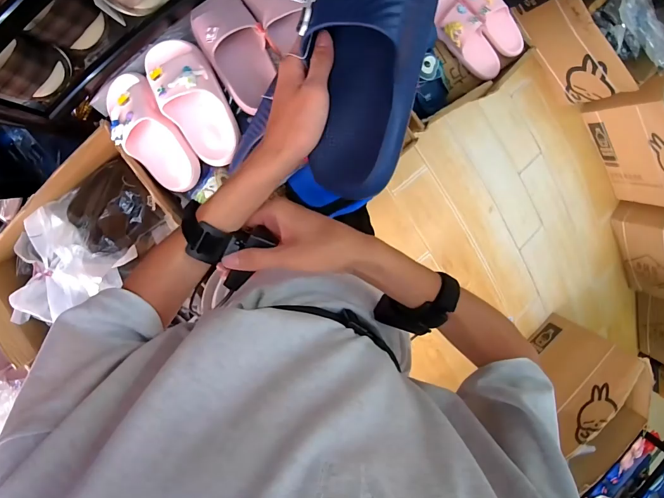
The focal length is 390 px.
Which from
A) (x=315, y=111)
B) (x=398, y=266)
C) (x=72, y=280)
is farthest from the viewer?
(x=72, y=280)

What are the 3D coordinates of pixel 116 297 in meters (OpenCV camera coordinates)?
(-0.217, 0.050, 0.350)

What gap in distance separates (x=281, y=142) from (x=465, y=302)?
0.251 m

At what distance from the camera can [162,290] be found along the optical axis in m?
0.363

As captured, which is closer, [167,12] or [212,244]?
[212,244]

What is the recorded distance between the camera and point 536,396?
0.361 meters

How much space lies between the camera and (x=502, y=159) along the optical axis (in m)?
1.746

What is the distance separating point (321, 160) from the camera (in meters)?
0.367

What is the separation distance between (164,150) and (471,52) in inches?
28.38

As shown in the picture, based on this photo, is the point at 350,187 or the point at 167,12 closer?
the point at 350,187

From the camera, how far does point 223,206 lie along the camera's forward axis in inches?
14.18

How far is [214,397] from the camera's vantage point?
26.1cm

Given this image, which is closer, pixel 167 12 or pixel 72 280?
pixel 167 12

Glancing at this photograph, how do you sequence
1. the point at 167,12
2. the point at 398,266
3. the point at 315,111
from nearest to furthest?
the point at 315,111
the point at 398,266
the point at 167,12

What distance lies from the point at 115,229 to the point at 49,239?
0.532 ft

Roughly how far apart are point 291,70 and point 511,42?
0.771m

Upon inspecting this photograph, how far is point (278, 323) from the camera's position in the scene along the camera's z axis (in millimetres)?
358

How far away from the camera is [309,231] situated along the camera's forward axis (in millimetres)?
381

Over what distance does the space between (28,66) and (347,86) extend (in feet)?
1.523

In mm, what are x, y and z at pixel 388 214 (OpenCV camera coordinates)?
(237, -141, 1620)

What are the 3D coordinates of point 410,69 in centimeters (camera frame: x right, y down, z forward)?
(7.4, -15.3, 30.8)

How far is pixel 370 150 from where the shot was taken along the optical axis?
0.338 metres

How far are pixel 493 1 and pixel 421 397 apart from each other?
2.755 feet
